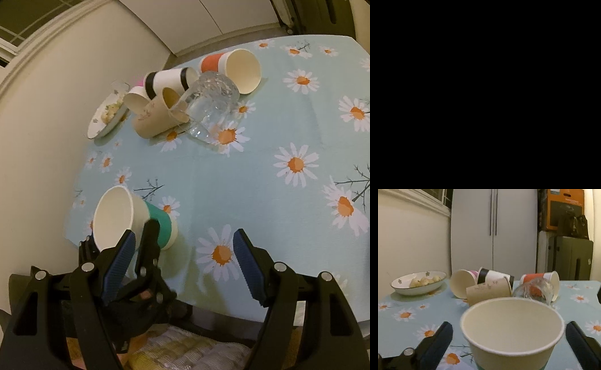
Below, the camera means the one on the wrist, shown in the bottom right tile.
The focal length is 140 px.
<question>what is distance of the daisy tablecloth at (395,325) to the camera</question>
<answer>about 22.8 centimeters</answer>
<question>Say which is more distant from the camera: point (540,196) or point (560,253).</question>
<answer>point (540,196)</answer>
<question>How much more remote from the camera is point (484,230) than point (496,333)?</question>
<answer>about 140.1 centimeters</answer>
